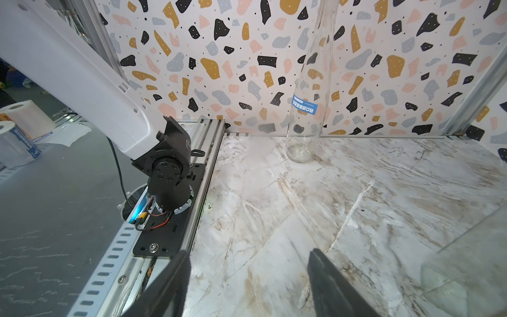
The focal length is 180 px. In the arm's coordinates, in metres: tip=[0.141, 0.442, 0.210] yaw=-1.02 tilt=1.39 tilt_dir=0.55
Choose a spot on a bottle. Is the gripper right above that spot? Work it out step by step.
Bottle: at (302, 137)
Going straight down, the gripper lands: below the picture
Error right in the picture ≈ 0.111 m
Error up in the picture ≈ 0.289 m
Picture right, in the arm's axes = (cos(yaw), sin(yaw)) = (cos(-1.02), sin(-1.02)) = (0.523, -0.852)
Picture up, in the arm's axes = (-sin(yaw), cos(yaw)) = (0.852, 0.523)
Move = error right × picture right + error up × picture up = 0.111 × (0.523, -0.852) + 0.289 × (0.852, 0.523) = (0.304, 0.057) m
Goal = tip + move = (0.141, 0.442) + (0.304, 0.057) = (0.445, 0.499) m
Length of the move = √(0.304² + 0.057²) = 0.309 m
Lined up (within 0.02 m)? 0.309 ≥ 0.02, so no
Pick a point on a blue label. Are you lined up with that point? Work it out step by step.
Blue label: at (304, 104)
Going straight down, the gripper lands: below the picture
Error right in the picture ≈ 0.103 m
Error up in the picture ≈ 0.290 m
Picture right, in the arm's axes = (cos(yaw), sin(yaw)) = (cos(-1.02), sin(-1.02)) = (0.523, -0.852)
Picture up, in the arm's axes = (-sin(yaw), cos(yaw)) = (0.852, 0.523)
Move = error right × picture right + error up × picture up = 0.103 × (0.523, -0.852) + 0.290 × (0.852, 0.523) = (0.301, 0.064) m
Goal = tip + move = (0.141, 0.442) + (0.301, 0.064) = (0.442, 0.506) m
Length of the move = √(0.301² + 0.064²) = 0.308 m
Lined up (within 0.02 m)? 0.308 ≥ 0.02, so no
